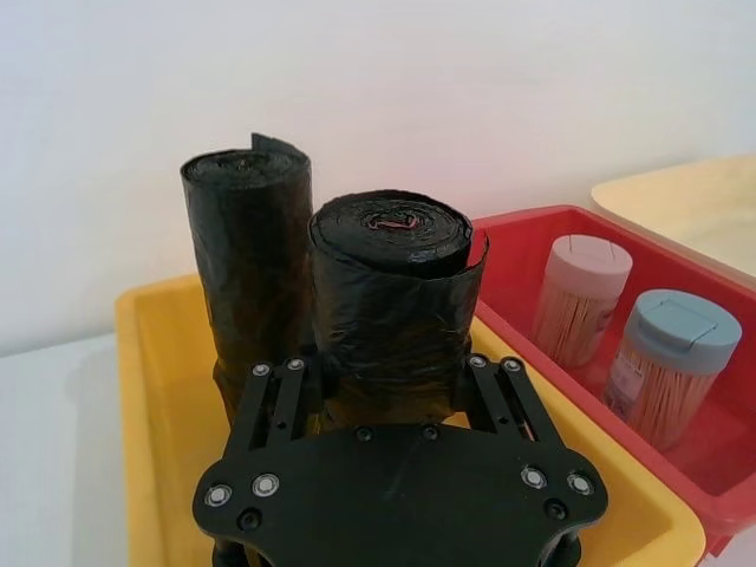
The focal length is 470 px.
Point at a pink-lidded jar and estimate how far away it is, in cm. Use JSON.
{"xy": [588, 268], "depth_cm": 30.5}
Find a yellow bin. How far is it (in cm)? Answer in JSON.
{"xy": [174, 419], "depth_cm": 27.8}
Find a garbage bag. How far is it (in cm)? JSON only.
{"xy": [395, 284], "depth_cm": 12.7}
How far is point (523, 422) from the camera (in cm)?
13.7
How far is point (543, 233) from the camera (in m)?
0.415
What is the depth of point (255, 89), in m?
0.314
